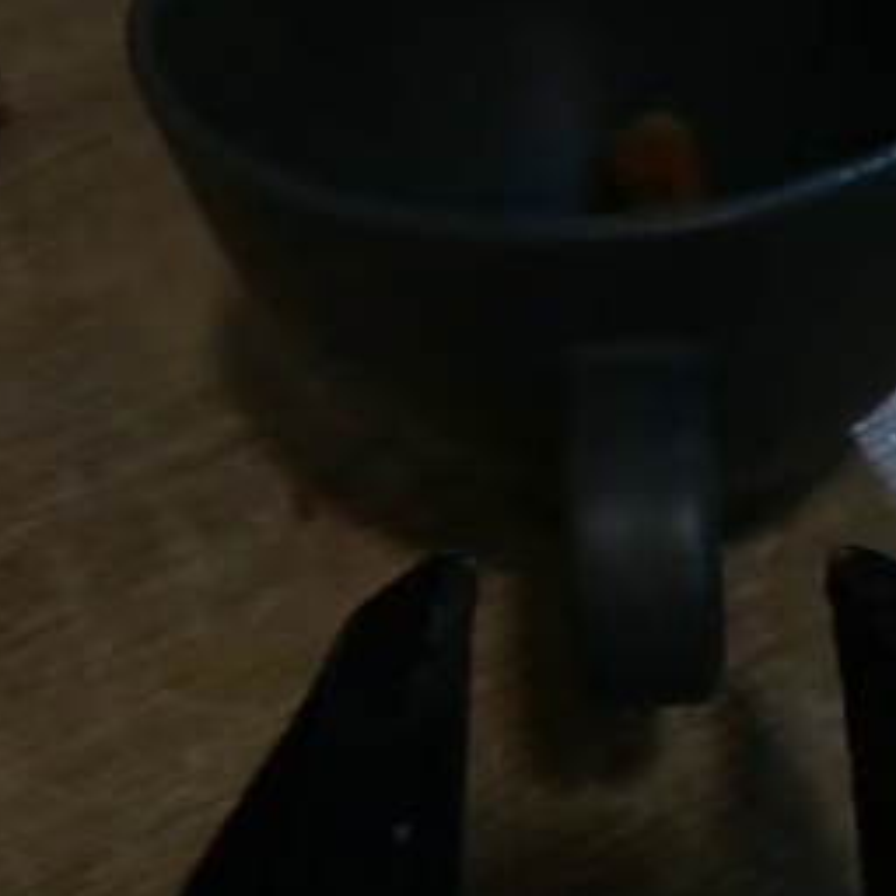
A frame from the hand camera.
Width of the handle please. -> Roughly 1.2 cm.
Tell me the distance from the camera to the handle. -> Roughly 10.6 cm.
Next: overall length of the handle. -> Roughly 2.9 cm.
